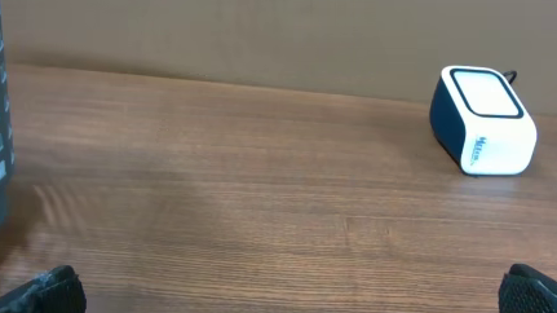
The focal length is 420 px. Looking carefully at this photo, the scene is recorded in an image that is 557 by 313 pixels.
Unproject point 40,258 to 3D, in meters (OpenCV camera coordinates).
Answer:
(-0.173, 0.074, 0.314)

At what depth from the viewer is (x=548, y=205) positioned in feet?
1.42

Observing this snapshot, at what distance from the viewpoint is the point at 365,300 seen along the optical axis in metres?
0.31

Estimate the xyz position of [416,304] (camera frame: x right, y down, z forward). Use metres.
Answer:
(0.102, 0.109, 0.308)

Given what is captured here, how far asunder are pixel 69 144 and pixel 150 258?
0.636 feet

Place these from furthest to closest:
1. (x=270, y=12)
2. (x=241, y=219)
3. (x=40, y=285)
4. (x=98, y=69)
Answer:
(x=98, y=69) → (x=270, y=12) → (x=241, y=219) → (x=40, y=285)

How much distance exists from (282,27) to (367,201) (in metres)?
0.29

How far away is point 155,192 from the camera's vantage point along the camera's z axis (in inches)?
15.43

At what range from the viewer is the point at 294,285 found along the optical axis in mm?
315

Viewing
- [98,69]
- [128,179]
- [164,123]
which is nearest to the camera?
[128,179]

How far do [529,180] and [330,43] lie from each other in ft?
1.01

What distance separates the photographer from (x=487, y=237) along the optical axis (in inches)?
14.91

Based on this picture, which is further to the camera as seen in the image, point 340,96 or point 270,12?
point 340,96

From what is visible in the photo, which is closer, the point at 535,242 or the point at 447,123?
the point at 535,242

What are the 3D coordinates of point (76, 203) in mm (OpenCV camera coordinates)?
(-173, 40, 369)

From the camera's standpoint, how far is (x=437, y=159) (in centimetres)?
48.7

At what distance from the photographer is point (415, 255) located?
1.152 ft

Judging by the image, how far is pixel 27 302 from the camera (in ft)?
0.26

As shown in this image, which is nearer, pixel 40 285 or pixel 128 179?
pixel 40 285

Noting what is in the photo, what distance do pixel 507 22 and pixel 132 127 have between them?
0.52 meters

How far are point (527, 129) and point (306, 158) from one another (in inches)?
9.68

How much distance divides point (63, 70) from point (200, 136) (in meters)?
0.27

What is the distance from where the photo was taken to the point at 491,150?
45.1 cm
